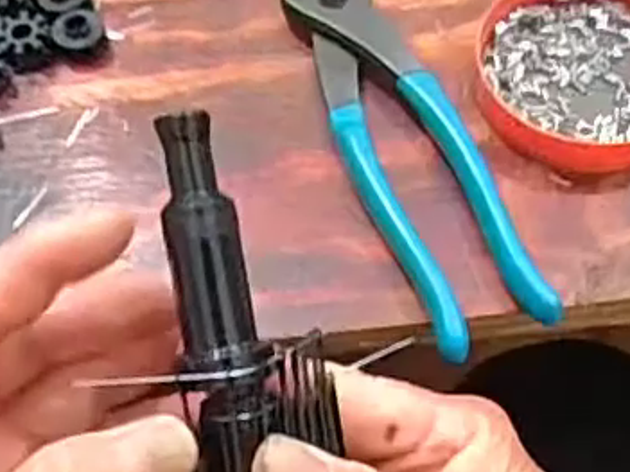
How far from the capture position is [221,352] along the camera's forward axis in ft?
0.82

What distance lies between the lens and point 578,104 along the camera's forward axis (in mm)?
363

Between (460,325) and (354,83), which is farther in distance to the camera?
(354,83)

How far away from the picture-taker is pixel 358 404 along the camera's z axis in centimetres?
27.1

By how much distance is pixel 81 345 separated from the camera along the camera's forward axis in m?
0.28

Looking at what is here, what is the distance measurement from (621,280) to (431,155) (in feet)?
0.26

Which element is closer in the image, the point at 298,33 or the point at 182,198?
the point at 182,198

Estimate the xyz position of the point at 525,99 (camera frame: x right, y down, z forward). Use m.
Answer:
(0.075, -0.048, 0.365)

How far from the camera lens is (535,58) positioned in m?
0.37

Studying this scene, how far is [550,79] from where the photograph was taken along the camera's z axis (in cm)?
36.9

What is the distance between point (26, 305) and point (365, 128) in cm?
15.0

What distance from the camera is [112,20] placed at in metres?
0.40

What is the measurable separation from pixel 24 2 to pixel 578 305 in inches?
9.11

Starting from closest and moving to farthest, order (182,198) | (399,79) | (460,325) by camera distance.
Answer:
(182,198) < (460,325) < (399,79)

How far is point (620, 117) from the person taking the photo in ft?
1.18

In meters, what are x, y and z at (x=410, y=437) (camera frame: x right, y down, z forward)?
(0.025, 0.054, 0.273)

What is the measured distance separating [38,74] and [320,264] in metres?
0.13

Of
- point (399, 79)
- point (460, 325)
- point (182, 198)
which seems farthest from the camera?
point (399, 79)

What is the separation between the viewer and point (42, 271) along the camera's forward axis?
24.7 centimetres

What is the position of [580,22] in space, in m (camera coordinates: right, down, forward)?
(0.099, -0.079, 0.382)

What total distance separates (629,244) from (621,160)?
0.03 meters

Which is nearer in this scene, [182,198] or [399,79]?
[182,198]

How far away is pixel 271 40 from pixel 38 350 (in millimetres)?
170
